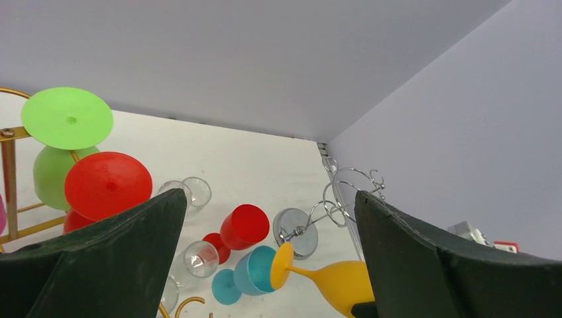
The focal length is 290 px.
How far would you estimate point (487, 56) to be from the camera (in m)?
0.757

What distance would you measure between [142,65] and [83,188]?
17.28 inches

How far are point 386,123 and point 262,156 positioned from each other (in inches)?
17.38

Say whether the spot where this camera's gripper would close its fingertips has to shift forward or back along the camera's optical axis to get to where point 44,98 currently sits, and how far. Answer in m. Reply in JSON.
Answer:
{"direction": "forward", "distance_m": 0.131}

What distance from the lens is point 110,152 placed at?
29.0 centimetres

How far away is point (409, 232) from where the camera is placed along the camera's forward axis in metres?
0.088

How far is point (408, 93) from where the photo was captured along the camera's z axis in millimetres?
922

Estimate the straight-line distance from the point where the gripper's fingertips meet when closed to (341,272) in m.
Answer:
0.289

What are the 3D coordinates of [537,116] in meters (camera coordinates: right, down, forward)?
(0.614, -0.110, 0.675)

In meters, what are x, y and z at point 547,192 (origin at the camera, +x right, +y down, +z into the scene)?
(0.617, 0.069, 0.653)

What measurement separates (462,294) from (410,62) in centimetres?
91.6

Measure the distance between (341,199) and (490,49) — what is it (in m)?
0.622

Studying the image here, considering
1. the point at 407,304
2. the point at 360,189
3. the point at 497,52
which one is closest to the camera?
the point at 407,304

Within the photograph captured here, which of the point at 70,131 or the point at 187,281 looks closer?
the point at 70,131

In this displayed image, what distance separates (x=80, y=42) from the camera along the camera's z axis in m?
0.533

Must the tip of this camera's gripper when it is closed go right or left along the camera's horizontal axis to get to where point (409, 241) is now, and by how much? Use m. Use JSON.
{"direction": "right", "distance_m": 0.044}

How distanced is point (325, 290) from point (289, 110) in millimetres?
614

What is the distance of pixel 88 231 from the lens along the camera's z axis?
8.8cm

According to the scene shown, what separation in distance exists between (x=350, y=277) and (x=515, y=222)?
57.2 centimetres

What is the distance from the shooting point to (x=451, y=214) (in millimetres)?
802

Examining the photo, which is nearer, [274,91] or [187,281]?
[187,281]

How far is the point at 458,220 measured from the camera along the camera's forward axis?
78.8 cm

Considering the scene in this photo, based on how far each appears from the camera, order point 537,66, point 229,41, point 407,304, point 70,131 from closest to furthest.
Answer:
point 407,304, point 70,131, point 229,41, point 537,66

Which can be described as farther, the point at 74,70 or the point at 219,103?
the point at 219,103

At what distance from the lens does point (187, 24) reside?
0.557m

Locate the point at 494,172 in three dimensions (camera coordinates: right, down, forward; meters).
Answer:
(0.555, 0.026, 0.733)

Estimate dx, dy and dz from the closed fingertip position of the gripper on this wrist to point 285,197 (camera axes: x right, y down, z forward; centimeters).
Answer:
(2.3, 8.8, 72.9)
